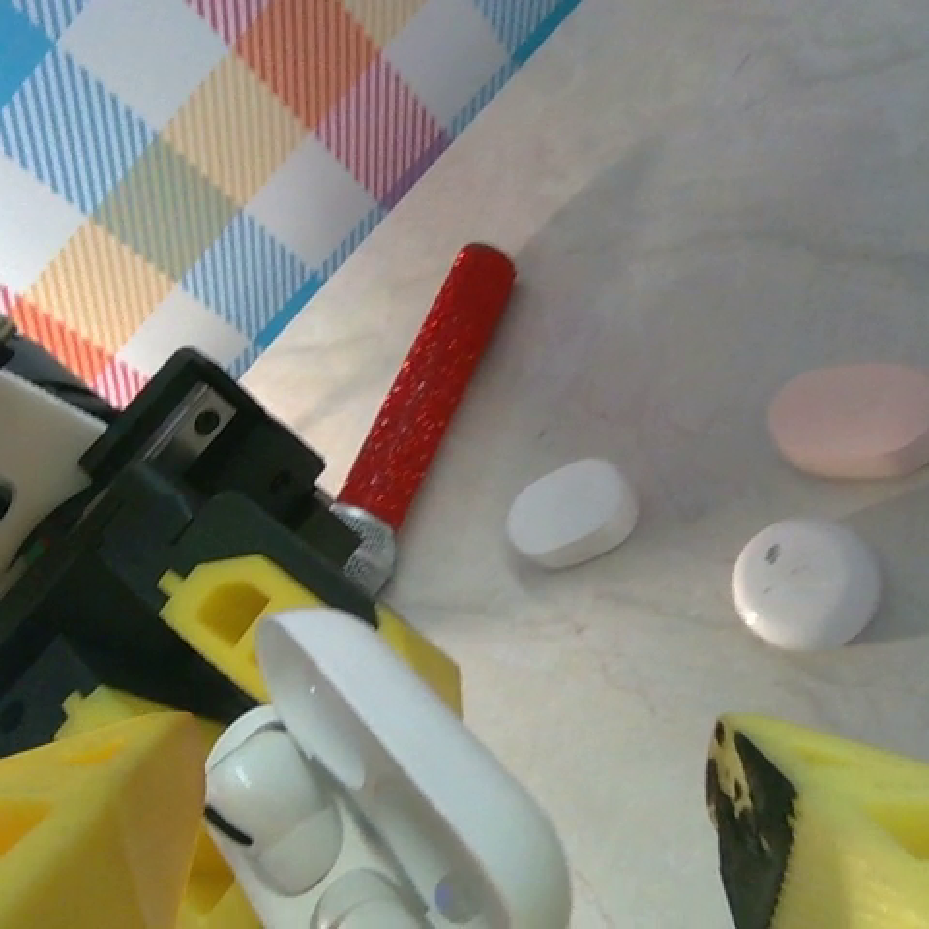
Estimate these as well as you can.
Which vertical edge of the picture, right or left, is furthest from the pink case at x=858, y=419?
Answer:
left
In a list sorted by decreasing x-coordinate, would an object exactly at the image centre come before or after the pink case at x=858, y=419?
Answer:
after
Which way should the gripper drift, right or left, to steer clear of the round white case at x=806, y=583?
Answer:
left
